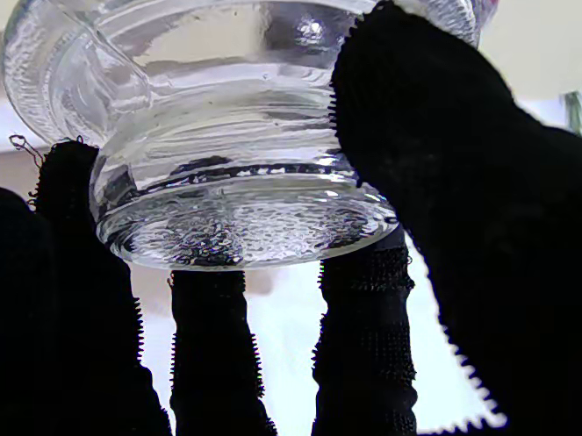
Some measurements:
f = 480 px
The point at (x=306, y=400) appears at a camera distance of 59 cm.
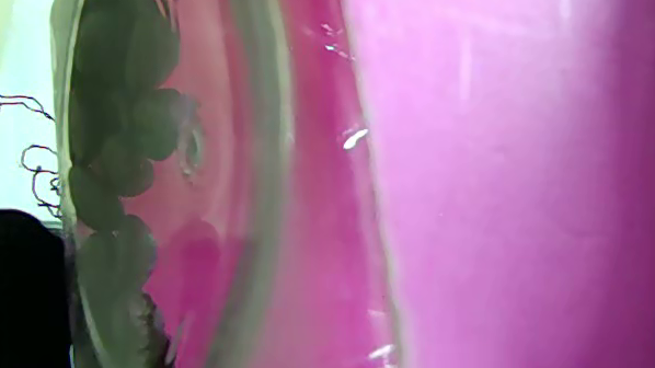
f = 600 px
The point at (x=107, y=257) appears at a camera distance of 8 cm.
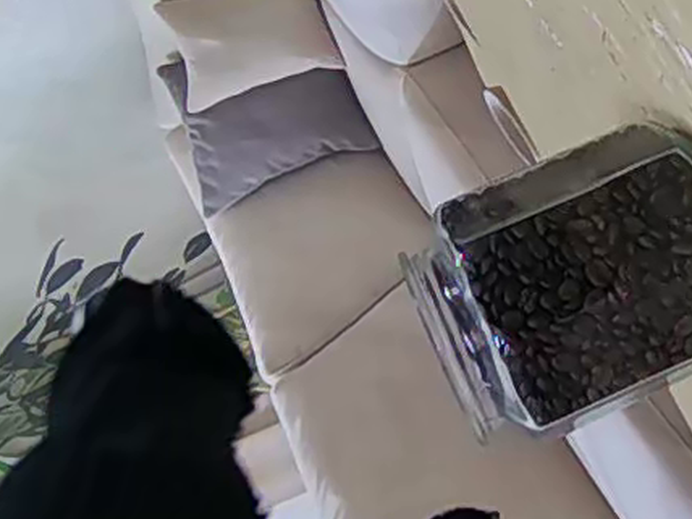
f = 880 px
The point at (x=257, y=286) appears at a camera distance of 91 cm.
